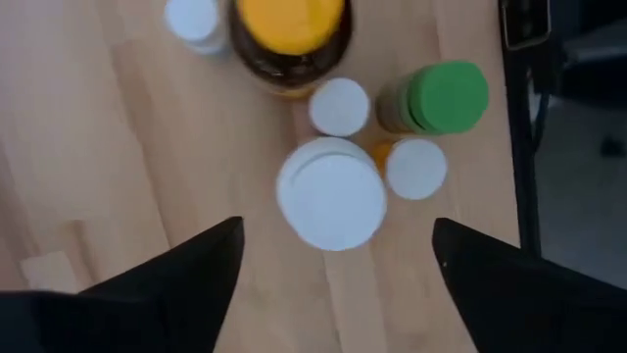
Which one is more distant from the lens: the tabletop at [119, 147] or the yellow-capped amber bottle at [289, 34]? tabletop
Estimate the distance from the camera to the large white-capped bottle at [332, 192]. [cm] Digits only. 16.2
How far back from the lens is the surface at [458, 245] in cm? Digits only. 9.3
